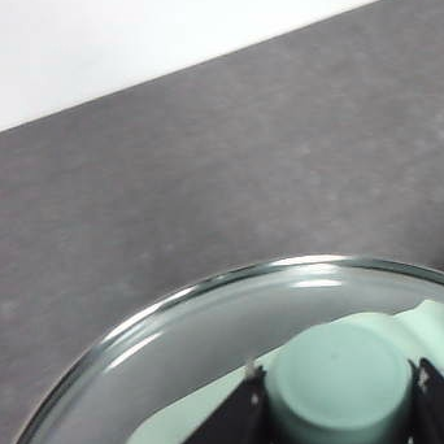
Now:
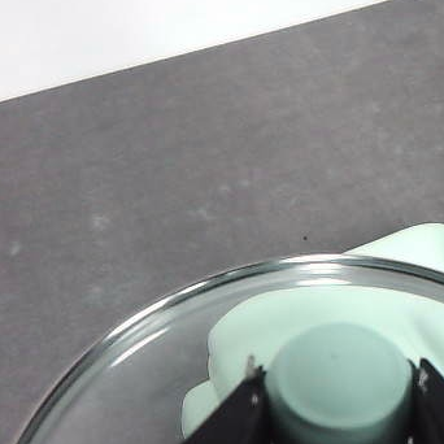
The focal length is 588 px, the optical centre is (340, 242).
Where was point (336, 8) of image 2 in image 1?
[258, 35]
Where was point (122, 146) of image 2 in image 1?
[26, 215]
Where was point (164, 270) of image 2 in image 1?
hidden
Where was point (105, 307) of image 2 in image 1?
[13, 416]
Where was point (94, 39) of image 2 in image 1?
out of view
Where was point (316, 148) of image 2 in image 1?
[243, 201]
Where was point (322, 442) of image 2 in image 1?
moved
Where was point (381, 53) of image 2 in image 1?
[308, 85]
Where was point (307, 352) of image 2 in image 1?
moved
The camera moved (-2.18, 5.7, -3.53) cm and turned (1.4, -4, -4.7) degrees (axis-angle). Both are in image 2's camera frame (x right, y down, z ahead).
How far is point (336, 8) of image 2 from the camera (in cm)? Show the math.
Match in image 1: (258, 35)
Lens distortion: small
With the camera's turn undone = (258, 35) rotated by (-1.4, 4, 4.7) degrees = (316, 48)
Shift in y = 48 − 8 = 40 px
Pixels from centre = 48 − 242 = -194 px
Depth = (focal length × move down − pixels from centre × move ahead) ÷ shift = (588 × 5.7 − (-194) × (-3.53)) ÷ 40 = (3351.6 − 684.82) ÷ 40 = 2666.78 ÷ 40 = 66.7 cm
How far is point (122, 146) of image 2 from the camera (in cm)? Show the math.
Match in image 1: (26, 215)
Lens distortion: small
With the camera's turn undone = (26, 215) rotated by (-1.4, 4, 4.7) degrees = (80, 207)
Shift in y = 207 − 146 = 61 px
Pixels from centre = 207 − 242 = -35 px
Depth = (focal length × move down − pixels from centre × move ahead) ÷ shift = (588 × 5.7 − (-35) × (-3.53)) ÷ 61 = (3351.6 − 123.55) ÷ 61 = 3228.05 ÷ 61 = 52.9 cm
